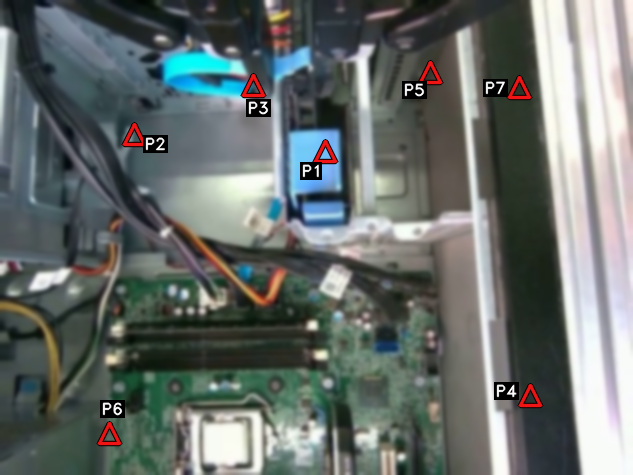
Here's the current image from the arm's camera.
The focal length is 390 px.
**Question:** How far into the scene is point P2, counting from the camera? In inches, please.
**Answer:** 13.1 in.

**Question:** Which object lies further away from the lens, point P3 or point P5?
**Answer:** Point P5.

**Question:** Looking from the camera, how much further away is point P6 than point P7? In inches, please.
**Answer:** 5.9 in.

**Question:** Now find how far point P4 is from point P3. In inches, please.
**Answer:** 5.7 in.

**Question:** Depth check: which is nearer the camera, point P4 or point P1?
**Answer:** Point P4.

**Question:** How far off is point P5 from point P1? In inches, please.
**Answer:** 6.2 in.

